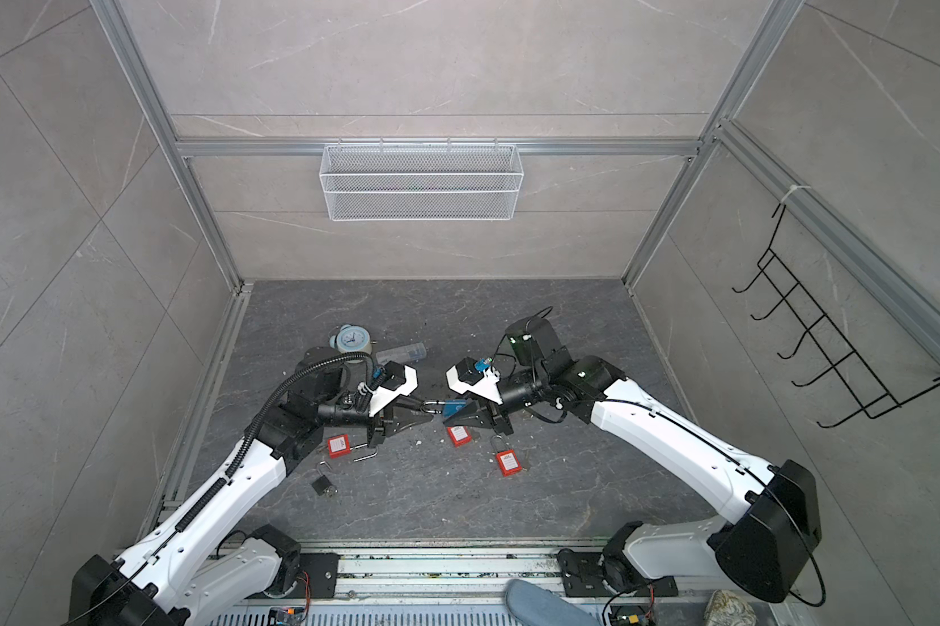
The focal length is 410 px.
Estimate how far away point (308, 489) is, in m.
0.86
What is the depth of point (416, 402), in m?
0.67
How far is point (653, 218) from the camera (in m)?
1.11
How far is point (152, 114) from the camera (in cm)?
86.0
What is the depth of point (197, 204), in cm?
102.8
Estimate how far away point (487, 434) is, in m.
0.93
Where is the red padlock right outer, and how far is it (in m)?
(509, 463), 0.871 m
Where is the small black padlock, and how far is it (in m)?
(323, 486), 0.852 m
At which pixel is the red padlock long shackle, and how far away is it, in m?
(338, 446), 0.892 m
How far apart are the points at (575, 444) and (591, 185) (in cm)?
62.6
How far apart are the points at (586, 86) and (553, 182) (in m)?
0.22
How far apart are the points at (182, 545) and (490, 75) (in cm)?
92.5
